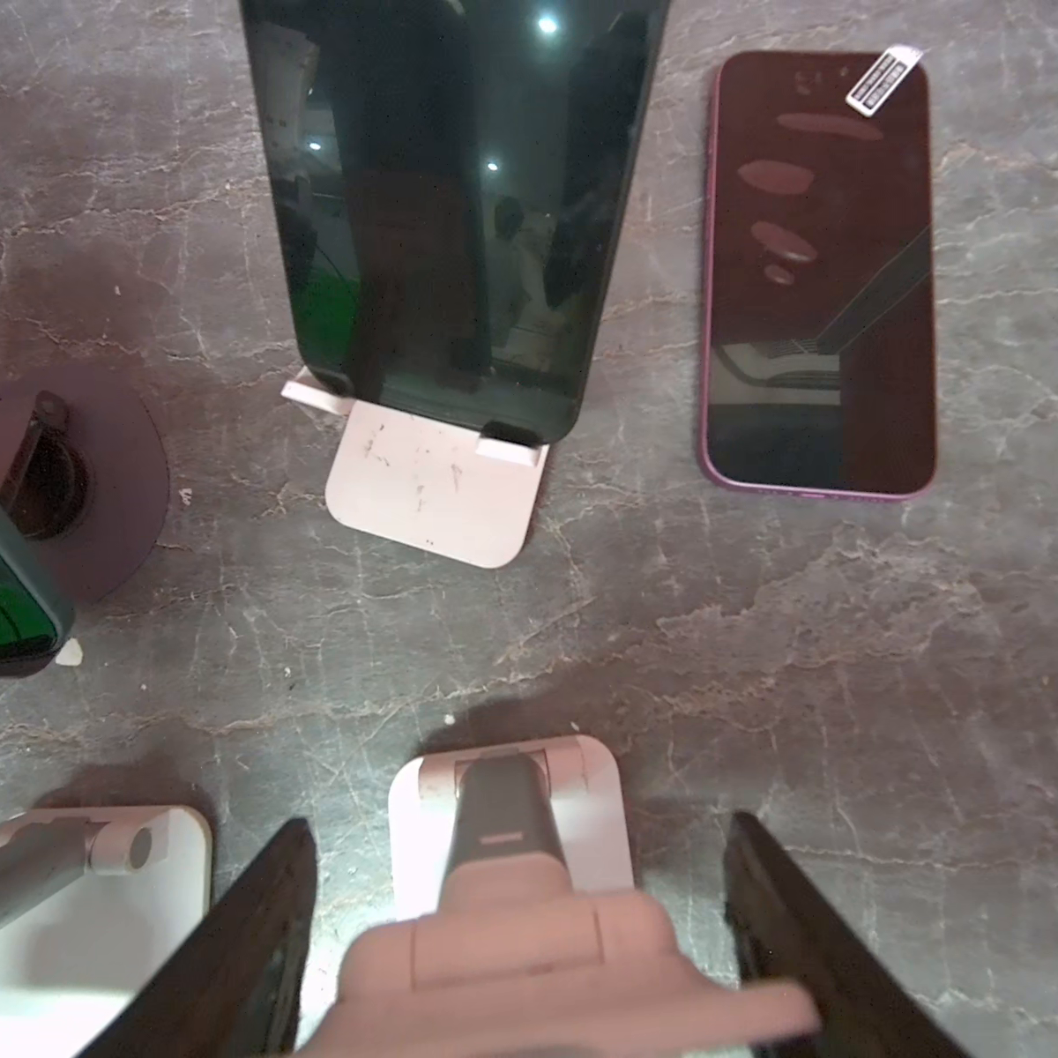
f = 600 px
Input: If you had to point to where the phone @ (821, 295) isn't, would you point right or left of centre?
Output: Left
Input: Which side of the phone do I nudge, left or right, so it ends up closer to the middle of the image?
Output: Right
